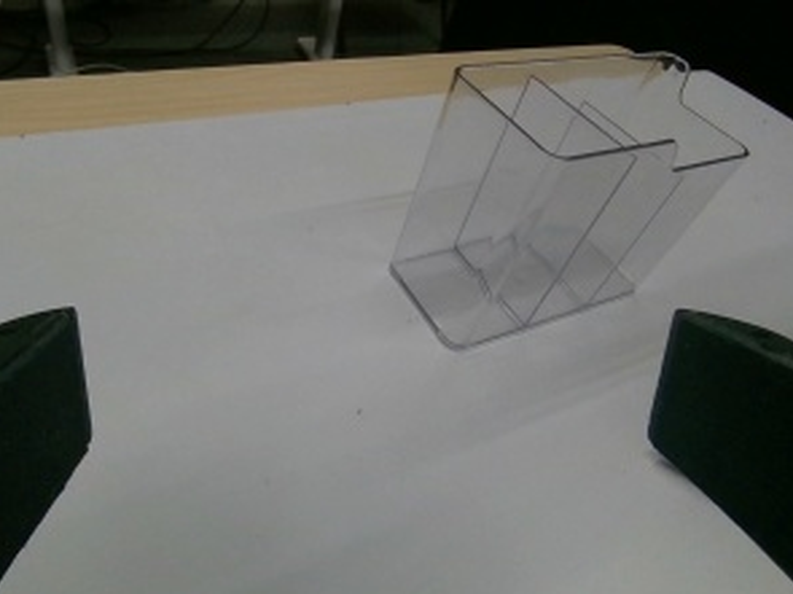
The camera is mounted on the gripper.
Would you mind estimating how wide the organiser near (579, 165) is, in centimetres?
14.3 cm
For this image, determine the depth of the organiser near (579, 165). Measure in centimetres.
19.2 cm
